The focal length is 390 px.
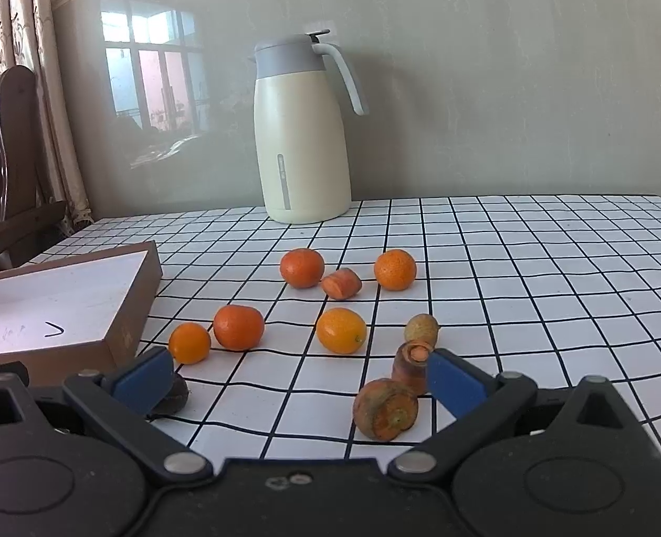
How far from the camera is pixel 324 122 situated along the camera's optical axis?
51.3 centimetres

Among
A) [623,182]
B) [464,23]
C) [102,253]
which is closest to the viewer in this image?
[102,253]

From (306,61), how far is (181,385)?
436 mm

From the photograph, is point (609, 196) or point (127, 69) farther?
point (127, 69)

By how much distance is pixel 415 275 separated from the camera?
1.159ft

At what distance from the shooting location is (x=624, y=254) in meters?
0.357

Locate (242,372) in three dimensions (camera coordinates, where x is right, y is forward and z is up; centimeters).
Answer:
(-6.3, 27.3, -7.6)

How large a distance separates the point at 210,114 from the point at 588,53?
68.4 cm

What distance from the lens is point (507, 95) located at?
545 mm

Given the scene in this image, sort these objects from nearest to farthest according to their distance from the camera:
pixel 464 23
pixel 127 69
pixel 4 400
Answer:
pixel 4 400 < pixel 464 23 < pixel 127 69

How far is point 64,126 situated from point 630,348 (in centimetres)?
100.0

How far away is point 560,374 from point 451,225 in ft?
0.967

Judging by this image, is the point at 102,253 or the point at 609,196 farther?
the point at 609,196

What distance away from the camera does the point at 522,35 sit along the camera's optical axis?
19.59 inches

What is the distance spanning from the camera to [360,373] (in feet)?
0.855

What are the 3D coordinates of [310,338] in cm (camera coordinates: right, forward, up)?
(-1.6, 30.5, -5.5)

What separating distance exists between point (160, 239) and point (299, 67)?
1.088ft

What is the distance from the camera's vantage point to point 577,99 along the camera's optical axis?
1.700 feet

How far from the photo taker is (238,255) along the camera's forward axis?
47.7 centimetres

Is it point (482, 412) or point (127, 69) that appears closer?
point (482, 412)

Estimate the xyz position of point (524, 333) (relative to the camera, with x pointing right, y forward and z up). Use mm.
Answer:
(150, 274, -50)

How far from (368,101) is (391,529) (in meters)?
0.633

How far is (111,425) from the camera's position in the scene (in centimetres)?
6.2
